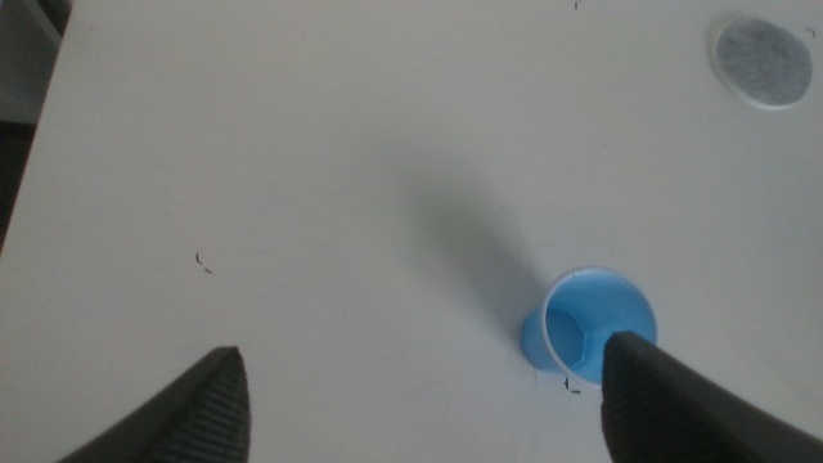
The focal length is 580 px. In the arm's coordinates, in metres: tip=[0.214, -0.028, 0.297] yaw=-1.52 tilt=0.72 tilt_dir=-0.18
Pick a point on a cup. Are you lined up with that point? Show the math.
Cup: pixel (589, 322)
Going straight down, the gripper lands at: (341, 420)
Offset right in the picture ≈ 0.163 m
Offset up in the picture ≈ 0.059 m
Picture right, in the arm's axes = (cos(yaw), sin(yaw)) = (cos(-1.52), sin(-1.52)) = (0.051, -0.999)
Picture up, in the arm's axes = (-sin(yaw), cos(yaw)) = (0.999, 0.051)
Move = offset right × picture right + offset up × picture up = 0.163 × (0.051, -0.999) + 0.059 × (0.999, 0.051) = (0.067, -0.160) m
Target = tip + move = (0.214, -0.028) + (0.067, -0.160) = (0.281, -0.188) m
Distance to move = √(0.067² + (-0.160)²) = 0.173 m
Lined up (within 0.02 m)? 0.173 ≥ 0.02, so no
